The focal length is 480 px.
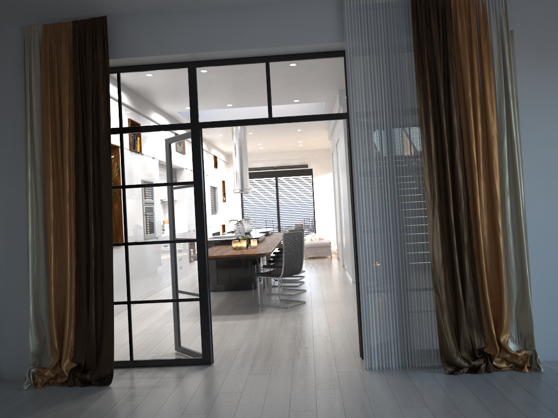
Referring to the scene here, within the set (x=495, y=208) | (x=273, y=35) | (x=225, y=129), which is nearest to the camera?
(x=495, y=208)

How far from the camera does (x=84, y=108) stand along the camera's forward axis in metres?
4.10

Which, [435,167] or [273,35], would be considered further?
[273,35]

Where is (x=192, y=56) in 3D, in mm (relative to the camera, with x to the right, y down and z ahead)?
(-754, -1217, 4192)

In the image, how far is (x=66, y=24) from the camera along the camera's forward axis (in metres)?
4.13

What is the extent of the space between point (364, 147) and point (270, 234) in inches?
273

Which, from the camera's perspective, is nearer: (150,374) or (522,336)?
(522,336)

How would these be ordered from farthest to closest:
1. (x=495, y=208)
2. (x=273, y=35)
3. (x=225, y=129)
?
(x=225, y=129)
(x=273, y=35)
(x=495, y=208)

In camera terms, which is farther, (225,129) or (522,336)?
(225,129)

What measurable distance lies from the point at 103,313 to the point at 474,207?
3.09 metres

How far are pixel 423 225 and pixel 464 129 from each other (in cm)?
84

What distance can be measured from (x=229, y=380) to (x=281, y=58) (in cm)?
275

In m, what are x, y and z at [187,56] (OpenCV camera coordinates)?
(-0.79, -1.21, 4.20)

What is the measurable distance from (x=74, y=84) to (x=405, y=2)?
9.37 ft

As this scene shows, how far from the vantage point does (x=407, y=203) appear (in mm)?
3949

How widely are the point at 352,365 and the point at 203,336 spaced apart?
131 centimetres

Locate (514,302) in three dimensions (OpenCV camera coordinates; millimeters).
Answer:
(1865, 840, 3823)

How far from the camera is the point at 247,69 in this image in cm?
430

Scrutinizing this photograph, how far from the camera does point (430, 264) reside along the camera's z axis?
12.8 feet

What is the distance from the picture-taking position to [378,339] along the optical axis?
12.8 feet

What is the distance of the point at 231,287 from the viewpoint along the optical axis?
818cm

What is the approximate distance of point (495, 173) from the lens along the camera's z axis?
3.82m

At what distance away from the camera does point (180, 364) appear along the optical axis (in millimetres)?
4266
